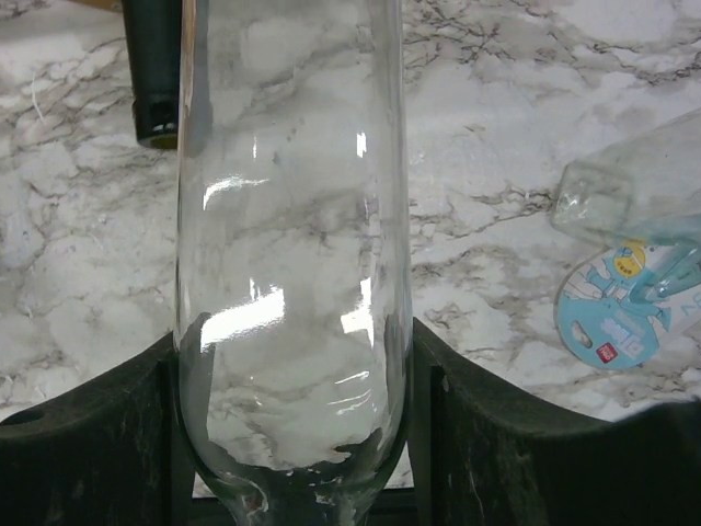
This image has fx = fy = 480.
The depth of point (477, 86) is 13.5in.
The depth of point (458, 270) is 13.6in.
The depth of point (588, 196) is 13.6in.
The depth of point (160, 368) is 3.9in.
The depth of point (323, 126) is 4.0in.
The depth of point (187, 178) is 4.0in.
